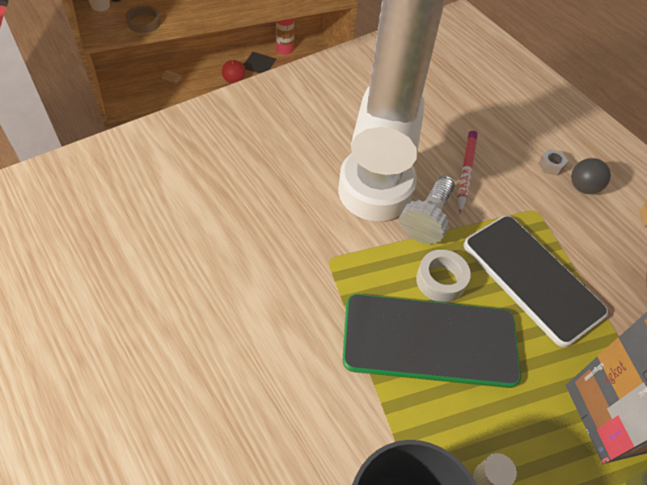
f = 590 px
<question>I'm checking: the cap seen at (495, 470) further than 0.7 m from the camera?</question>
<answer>No</answer>
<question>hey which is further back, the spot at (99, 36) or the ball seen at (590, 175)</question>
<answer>The spot at (99, 36)</answer>
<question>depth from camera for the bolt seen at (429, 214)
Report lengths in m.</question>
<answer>~0.563 m</answer>
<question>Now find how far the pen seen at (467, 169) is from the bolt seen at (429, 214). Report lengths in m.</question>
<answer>~0.118 m</answer>
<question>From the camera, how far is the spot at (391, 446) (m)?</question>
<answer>~0.388 m</answer>
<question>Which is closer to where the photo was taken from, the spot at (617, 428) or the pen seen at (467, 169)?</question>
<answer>The spot at (617, 428)</answer>
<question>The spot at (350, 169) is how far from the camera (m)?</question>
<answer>~0.608 m</answer>
